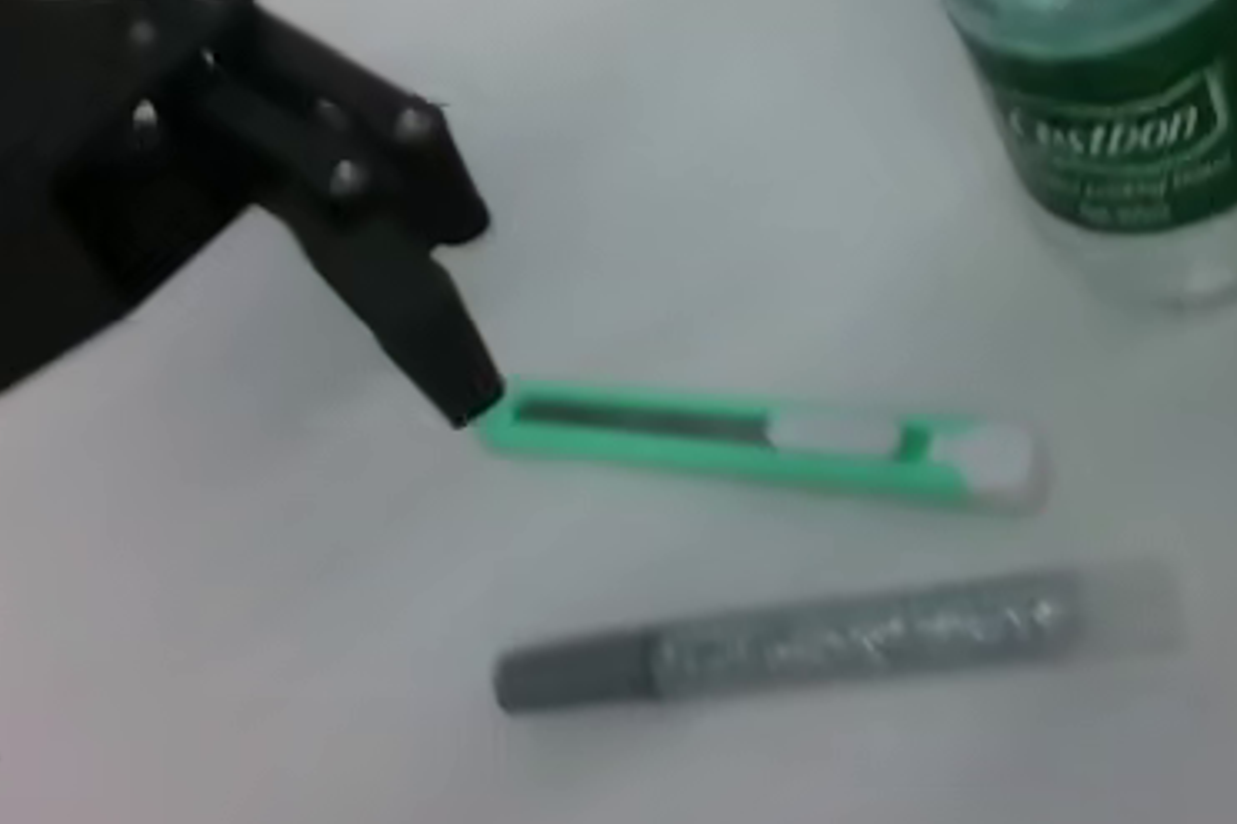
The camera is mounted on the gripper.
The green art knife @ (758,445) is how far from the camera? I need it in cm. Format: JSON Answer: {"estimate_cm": 40.1}
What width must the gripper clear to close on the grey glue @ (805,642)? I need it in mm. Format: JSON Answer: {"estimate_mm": 16}
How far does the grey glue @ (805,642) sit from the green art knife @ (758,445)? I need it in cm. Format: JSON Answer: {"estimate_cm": 4.7}
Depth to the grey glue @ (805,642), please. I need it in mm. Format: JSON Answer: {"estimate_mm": 368}
